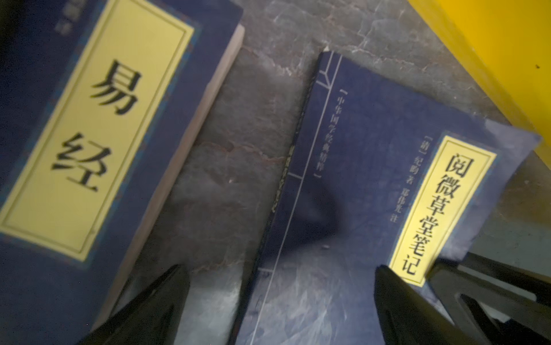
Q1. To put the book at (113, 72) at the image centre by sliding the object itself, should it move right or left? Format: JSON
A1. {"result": "right"}

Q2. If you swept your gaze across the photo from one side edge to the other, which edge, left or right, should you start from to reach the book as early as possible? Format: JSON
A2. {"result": "left"}

